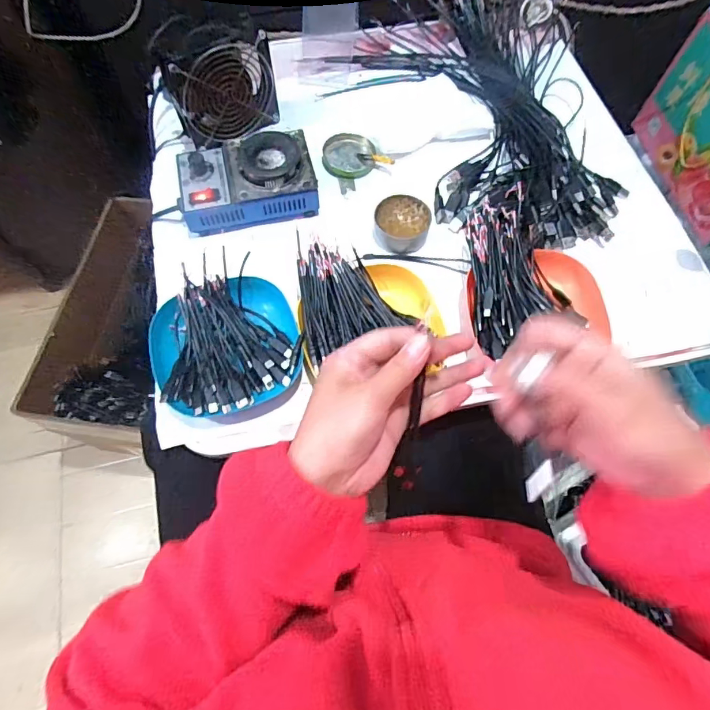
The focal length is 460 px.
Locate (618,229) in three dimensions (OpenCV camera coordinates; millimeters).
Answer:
(307, -147, 535)

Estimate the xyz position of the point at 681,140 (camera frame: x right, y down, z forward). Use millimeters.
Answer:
(616, -404, 867)

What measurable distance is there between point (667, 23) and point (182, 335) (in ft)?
3.284

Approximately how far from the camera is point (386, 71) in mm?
644

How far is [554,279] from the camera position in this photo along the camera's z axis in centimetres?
48.8

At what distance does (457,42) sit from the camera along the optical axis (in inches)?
26.15

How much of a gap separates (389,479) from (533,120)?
47.7 cm

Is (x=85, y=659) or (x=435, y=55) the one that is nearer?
(x=85, y=659)

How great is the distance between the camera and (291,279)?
1.527 ft

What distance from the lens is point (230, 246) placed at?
1.531ft

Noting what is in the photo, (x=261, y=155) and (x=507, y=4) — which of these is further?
(x=507, y=4)

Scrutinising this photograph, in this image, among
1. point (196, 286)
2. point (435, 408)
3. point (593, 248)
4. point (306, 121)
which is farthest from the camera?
point (306, 121)

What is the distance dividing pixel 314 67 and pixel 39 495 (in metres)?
1.009

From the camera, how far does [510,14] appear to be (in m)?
0.646

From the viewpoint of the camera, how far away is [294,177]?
0.510 m

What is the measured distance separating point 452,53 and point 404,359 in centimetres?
56.8

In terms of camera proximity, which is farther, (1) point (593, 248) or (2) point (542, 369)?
(1) point (593, 248)

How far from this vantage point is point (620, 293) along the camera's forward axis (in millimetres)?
507

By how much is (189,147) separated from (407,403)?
45.5cm

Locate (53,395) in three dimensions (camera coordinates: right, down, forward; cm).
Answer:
(-50.1, 6.7, 76.3)

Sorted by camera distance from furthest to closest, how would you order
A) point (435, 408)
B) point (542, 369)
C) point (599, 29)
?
point (599, 29)
point (435, 408)
point (542, 369)

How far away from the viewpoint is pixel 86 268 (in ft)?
2.700

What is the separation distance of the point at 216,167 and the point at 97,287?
1.518ft
